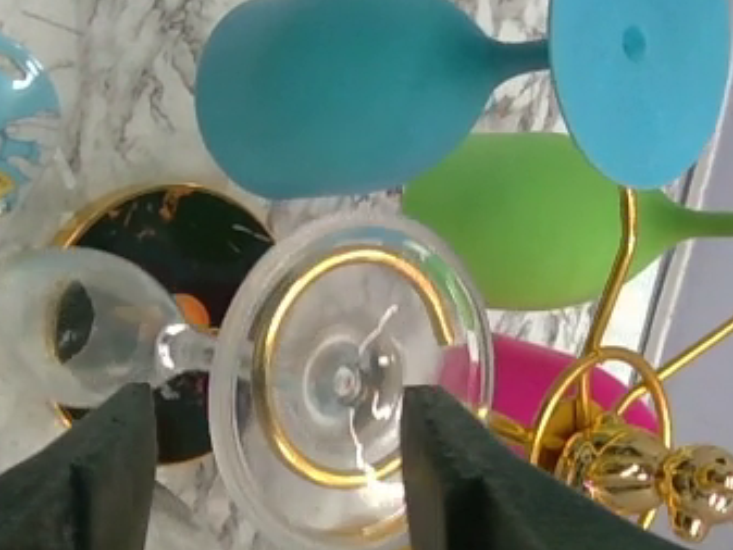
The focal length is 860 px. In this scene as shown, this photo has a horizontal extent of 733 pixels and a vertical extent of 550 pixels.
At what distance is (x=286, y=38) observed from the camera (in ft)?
0.941

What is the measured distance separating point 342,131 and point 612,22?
95 mm

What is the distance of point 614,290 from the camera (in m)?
0.237

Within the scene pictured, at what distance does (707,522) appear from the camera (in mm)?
217

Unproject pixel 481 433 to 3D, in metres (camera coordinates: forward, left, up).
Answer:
(0.117, -0.016, -0.022)

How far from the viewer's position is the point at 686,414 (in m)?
0.772

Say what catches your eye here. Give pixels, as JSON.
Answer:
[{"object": "gold wire wine glass rack", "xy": [664, 475]}, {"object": "clear gold-rimmed wine glass", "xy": [349, 381]}]

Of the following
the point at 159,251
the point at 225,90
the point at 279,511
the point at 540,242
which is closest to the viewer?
the point at 279,511

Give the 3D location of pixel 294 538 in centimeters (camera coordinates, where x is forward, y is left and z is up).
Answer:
(16.2, 1.4, -5.0)

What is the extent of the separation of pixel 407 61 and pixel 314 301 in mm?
123

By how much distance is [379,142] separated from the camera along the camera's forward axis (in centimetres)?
27.8

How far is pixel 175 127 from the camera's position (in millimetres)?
468

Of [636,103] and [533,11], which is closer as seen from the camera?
[636,103]

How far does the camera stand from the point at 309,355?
6.55 inches

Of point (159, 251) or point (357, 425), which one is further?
point (159, 251)

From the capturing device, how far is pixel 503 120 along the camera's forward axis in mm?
633

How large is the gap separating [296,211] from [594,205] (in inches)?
8.96

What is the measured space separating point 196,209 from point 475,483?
38.1cm
